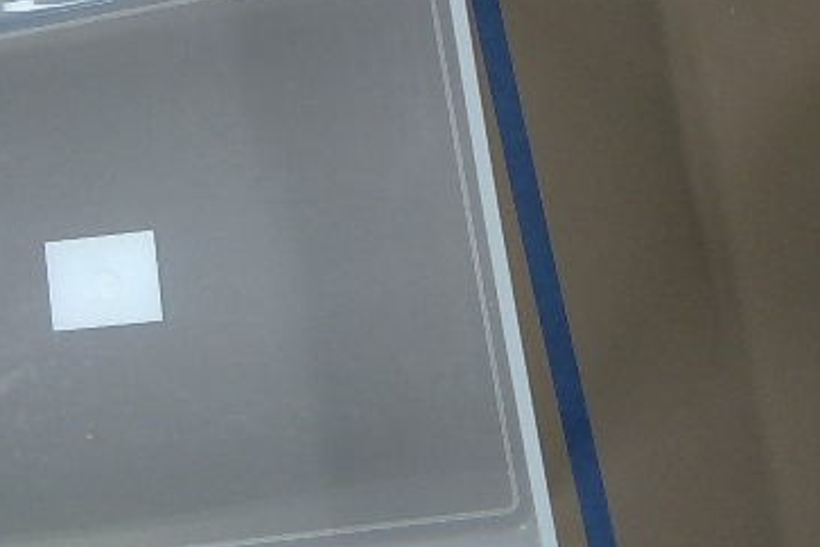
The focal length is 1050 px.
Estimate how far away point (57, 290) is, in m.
0.408
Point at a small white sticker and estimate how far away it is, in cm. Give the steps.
Position in the image: (102, 276)
Edge pixels: (50, 285), (156, 276)
Apparent span = sqrt((156 - 50)^2 + (285 - 276)^2) = 106 px
Physical span ≈ 4.3 cm
Distance = focal length * physical span / apparent span = 1050 * 4.3 / 106 = 42.6 cm
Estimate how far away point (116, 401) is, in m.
0.404
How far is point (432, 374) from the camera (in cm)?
38.7
